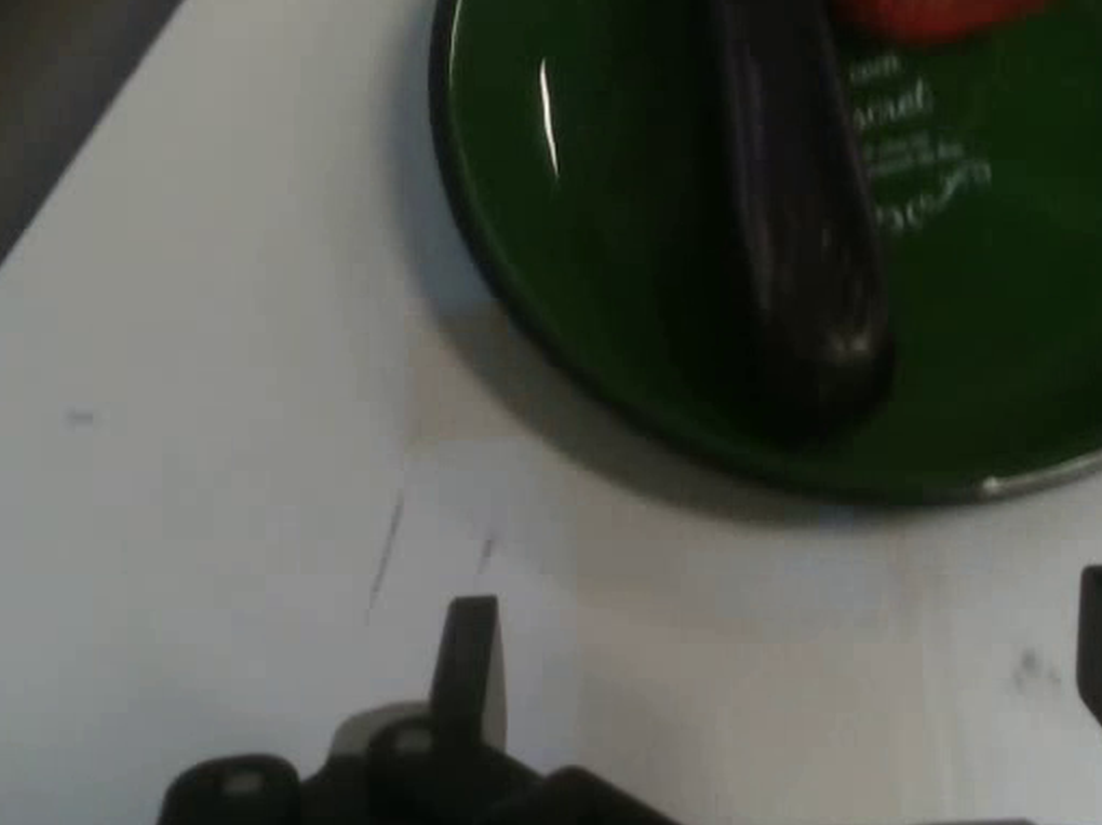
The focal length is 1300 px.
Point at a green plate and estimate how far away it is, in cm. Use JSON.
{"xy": [1049, 154], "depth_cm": 35.3}
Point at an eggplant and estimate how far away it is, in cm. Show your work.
Pixel: (804, 206)
Edge pixels: (728, 164), (857, 148)
Apparent size = √((857 − 728)² + (164 − 148)²) = 130 px
Real size ≈ 3.0 cm
Distance = focal length × real size / apparent size = 1300 × 3.0 / 130 = 30.0 cm
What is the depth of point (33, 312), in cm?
33.8
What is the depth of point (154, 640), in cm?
31.3
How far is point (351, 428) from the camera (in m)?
0.33
